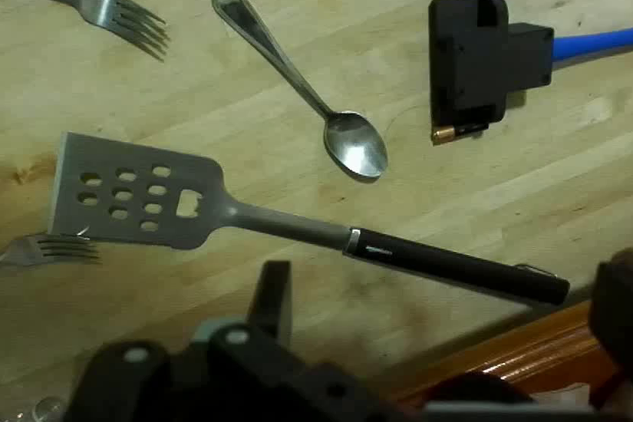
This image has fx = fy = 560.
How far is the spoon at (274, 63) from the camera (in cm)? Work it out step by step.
Physical span ≈ 19.0 cm
Edges: (211, 0), (382, 173)
Apparent span = √((382 - 211)² + (173 - 0)²) = 243 px
Distance from the camera = focal length × physical span / apparent span = 560 × 19.0 / 243 = 43.8 cm
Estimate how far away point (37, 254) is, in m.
0.469
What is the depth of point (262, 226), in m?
0.502
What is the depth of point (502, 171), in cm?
52.9
